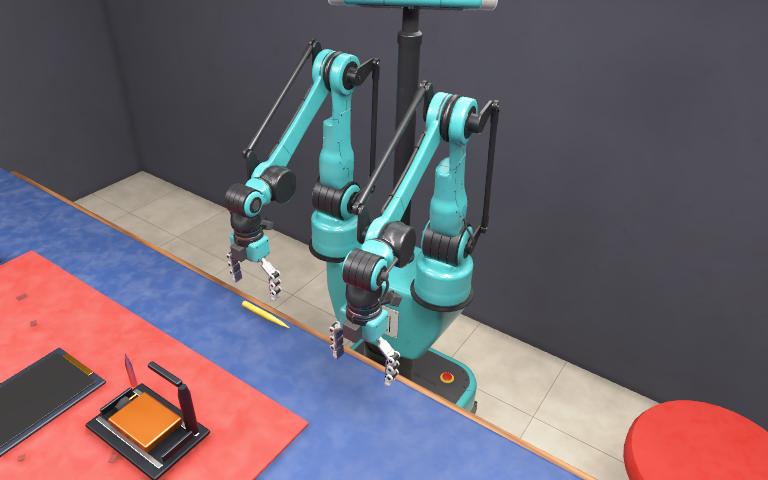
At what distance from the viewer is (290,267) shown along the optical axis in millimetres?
2994

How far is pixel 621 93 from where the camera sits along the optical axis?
6.203 ft

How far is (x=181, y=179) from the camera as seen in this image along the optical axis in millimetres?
3558

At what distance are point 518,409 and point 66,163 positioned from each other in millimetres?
2701

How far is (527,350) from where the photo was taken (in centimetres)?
256.3

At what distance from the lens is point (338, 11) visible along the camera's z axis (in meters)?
2.363

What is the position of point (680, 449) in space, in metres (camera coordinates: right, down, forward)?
(0.803, 0.567, 1.638)

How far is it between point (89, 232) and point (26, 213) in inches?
10.08

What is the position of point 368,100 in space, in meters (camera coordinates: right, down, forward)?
(-0.064, -0.572, 2.481)

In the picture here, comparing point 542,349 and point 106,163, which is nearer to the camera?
point 542,349

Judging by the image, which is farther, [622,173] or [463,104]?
[622,173]

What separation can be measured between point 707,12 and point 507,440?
1283 millimetres

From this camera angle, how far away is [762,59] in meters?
1.637

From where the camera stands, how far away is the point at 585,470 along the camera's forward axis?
2092 millimetres

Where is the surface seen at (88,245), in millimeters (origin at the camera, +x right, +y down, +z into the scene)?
(-868, 16, 1777)

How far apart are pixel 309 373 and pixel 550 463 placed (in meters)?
0.553

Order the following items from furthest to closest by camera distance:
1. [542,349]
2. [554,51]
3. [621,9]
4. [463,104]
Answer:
[542,349], [554,51], [621,9], [463,104]

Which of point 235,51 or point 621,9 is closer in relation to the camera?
point 621,9

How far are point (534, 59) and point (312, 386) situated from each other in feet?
4.283

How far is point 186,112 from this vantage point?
3.228m

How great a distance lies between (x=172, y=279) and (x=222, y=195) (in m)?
1.802

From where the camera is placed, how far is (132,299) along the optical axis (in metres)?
1.584

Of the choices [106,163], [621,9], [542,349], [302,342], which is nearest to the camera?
[302,342]
